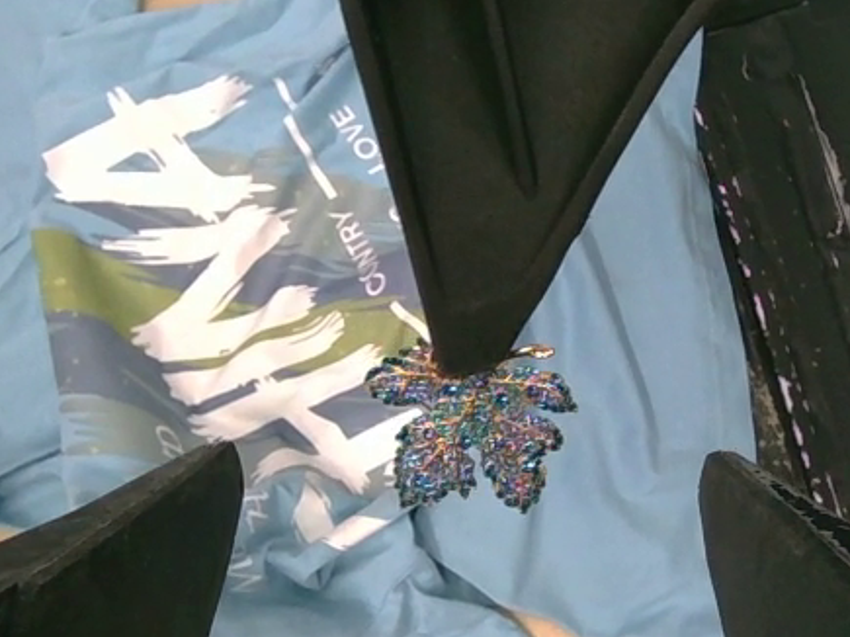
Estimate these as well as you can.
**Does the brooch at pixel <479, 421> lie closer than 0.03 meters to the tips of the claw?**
Yes

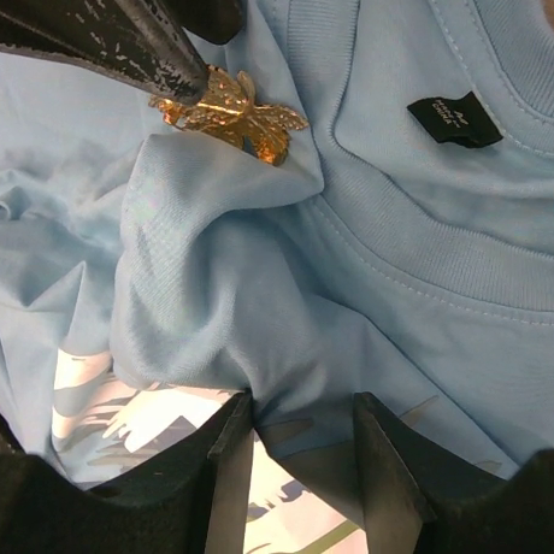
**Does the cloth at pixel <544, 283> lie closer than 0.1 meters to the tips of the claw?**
Yes

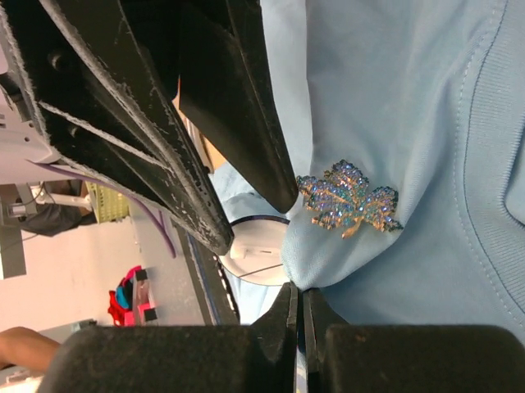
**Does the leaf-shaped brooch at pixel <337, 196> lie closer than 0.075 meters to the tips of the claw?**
Yes

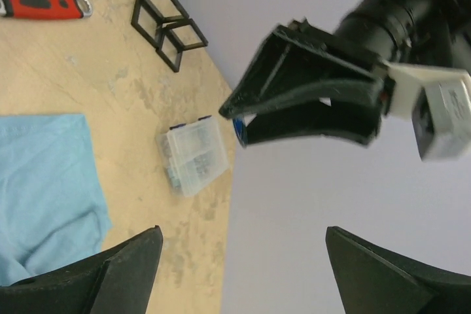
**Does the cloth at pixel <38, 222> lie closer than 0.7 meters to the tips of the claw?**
Yes

